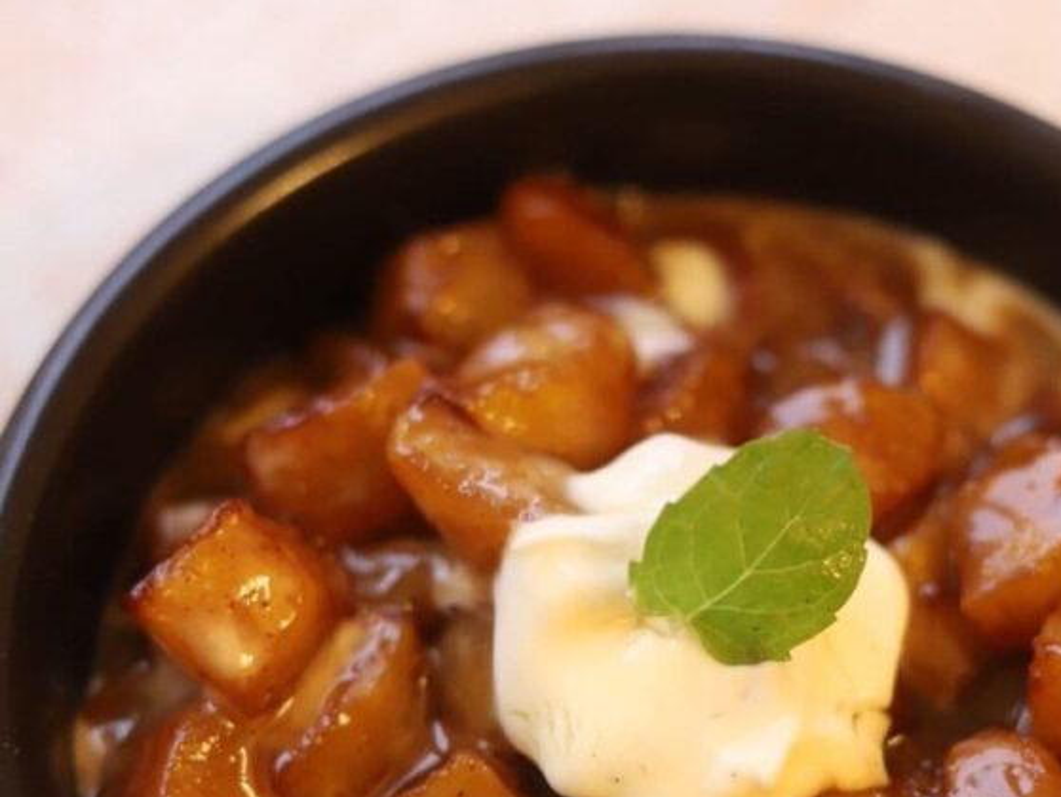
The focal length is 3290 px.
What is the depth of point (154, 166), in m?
0.37
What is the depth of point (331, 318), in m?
0.34
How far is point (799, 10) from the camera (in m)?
0.38
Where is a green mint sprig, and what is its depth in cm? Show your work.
Pixel: (759, 548)
Opposite edges: (677, 619), (854, 465)
Apparent span = sqrt((854 - 677)^2 + (619 - 465)^2) = 235 px
Actual span ≈ 2.1 cm
Depth = focal length * actual span / apparent span = 3290 * 2.1 / 235 = 29.4 cm
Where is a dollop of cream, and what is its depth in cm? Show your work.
Pixel: (670, 687)
Opposite edges: (506, 548), (864, 788)
Apparent span = sqrt((864 - 506)^2 + (788 - 548)^2) = 431 px
Actual span ≈ 3.9 cm
Depth = focal length * actual span / apparent span = 3290 * 3.9 / 431 = 29.8 cm
